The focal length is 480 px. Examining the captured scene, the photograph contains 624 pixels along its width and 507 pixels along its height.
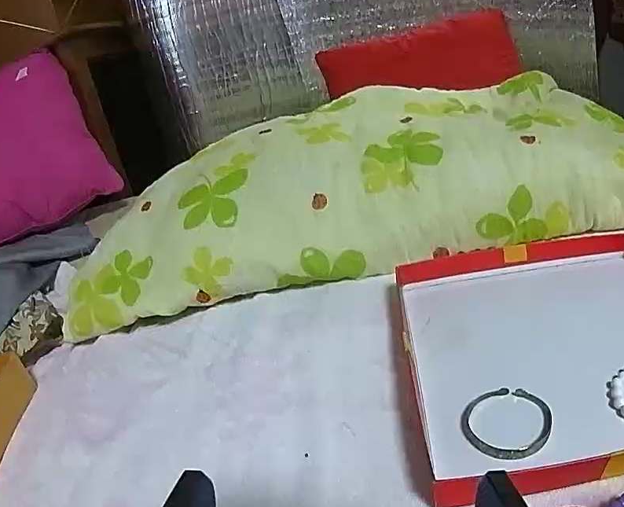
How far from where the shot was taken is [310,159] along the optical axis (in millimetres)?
576

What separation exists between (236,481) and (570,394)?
0.260 meters

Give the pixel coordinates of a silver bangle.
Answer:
(508,425)

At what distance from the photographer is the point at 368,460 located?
315 mm

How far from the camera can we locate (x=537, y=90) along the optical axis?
72.9 cm

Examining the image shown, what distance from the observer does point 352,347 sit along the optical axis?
1.423ft

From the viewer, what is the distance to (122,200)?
0.824m

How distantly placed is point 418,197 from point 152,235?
1.073ft

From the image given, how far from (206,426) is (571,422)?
29.4cm

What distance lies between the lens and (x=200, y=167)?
0.653 m

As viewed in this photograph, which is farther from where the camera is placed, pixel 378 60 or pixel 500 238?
pixel 378 60

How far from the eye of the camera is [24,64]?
768mm

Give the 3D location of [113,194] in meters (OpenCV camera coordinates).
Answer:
(-0.366, -0.122, 0.844)

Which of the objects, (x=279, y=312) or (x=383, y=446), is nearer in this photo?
(x=383, y=446)

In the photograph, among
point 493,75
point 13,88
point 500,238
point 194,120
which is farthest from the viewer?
point 194,120

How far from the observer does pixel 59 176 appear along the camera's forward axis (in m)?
0.748

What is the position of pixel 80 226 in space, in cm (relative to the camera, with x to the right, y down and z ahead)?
(-39.8, -6.2, 77.0)

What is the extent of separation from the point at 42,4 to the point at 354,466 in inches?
39.74
